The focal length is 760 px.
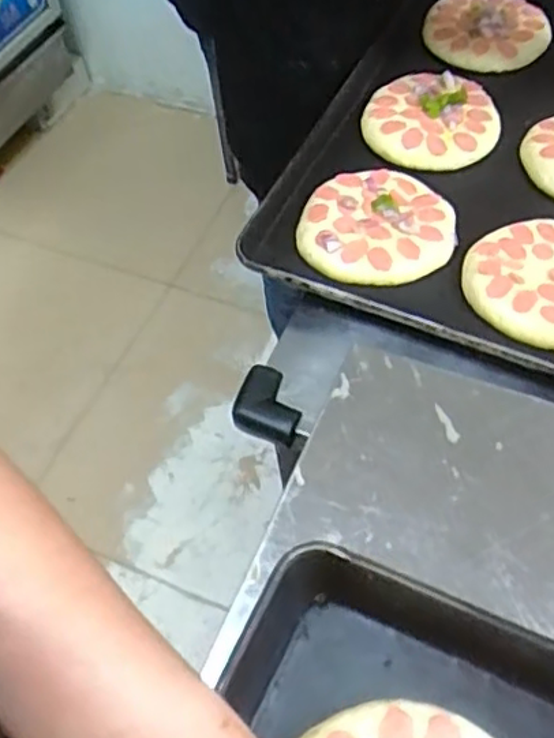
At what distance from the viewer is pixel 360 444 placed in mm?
511

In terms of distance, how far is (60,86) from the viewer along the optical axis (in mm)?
2001

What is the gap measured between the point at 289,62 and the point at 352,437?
2.171ft

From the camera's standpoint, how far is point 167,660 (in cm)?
29.7

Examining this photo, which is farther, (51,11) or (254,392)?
(51,11)

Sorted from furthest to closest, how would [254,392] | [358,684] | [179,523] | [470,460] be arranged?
[179,523], [254,392], [470,460], [358,684]

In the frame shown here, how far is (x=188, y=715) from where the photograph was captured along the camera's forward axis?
0.923 ft

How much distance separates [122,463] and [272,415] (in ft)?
3.031

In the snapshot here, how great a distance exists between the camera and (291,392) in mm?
688

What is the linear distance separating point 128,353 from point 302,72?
861 mm

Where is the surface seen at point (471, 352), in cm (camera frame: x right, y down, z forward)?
(17.2, -1.5, 66.9)

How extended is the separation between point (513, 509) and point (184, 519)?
104.0 centimetres

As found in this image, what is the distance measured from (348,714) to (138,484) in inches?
44.85

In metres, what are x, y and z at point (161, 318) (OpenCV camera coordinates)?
(-0.264, -0.119, 1.755)

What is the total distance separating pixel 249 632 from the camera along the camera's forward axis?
0.412m

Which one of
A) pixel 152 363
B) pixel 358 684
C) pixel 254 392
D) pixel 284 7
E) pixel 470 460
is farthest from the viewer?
pixel 152 363

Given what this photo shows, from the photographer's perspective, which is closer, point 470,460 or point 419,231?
point 470,460

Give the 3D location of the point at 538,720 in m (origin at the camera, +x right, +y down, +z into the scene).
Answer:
(0.139, 0.185, 0.418)

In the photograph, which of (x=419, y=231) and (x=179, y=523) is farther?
(x=179, y=523)

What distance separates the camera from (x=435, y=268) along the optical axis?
2.344 ft

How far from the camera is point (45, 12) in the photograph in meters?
1.866

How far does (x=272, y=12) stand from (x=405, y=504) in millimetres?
681

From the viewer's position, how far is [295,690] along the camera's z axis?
431mm
